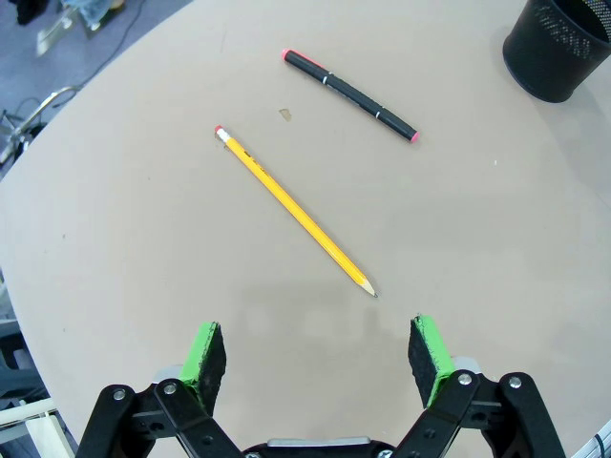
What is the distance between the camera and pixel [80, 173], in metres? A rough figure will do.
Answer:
0.29 metres
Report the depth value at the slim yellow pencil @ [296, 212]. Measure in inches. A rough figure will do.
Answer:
10 inches
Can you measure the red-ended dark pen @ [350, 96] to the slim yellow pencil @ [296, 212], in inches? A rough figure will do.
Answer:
4 inches
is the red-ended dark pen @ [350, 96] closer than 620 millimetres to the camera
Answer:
yes
